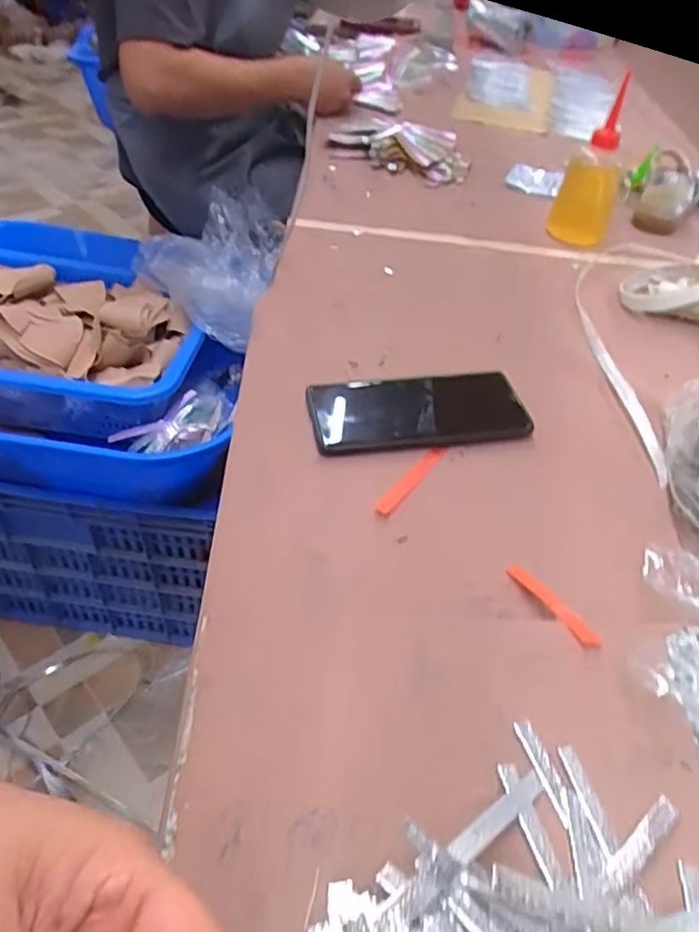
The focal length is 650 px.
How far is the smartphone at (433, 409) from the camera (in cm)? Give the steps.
Edge pixels: (310, 421), (524, 406)
Real span across the line of sight: about 16.3 cm
Span in the image = sqrt((524 - 310)^2 + (421 - 406)^2) = 215 px
Distance from the camera = focal length * real span / span in the image = 650 * 16.3 / 215 = 49.3 cm
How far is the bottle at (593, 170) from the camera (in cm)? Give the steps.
Edge pixels: (630, 70), (564, 244)
Real span across the line of sight: about 19.2 cm
Span in the image = sqrt((630 - 564)^2 + (244 - 70)^2) = 186 px
Distance from the camera = focal length * real span / span in the image = 650 * 19.2 / 186 = 67.1 cm
